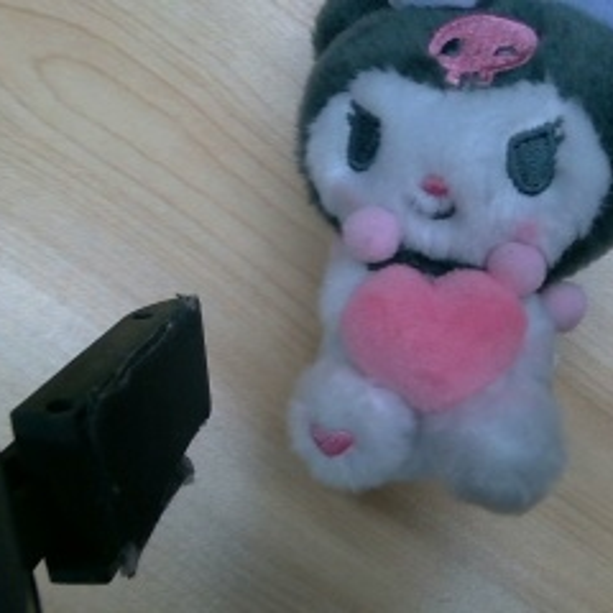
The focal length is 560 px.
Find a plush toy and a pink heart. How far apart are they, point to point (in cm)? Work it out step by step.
Plush toy: pixel (489, 105), depth ≈ 9.2 cm
Pink heart: pixel (432, 330), depth ≈ 9.2 cm
Difference across the image ≈ 3.9 cm
Depth difference = 9.2 − 9.2 = 0.0 cm
Total distance = √(difference across the image² + depth difference²) = √(3.9² + 0.0²) = 3.9 cm
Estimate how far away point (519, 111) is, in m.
0.092
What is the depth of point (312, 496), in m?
0.141
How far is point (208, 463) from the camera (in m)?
0.138
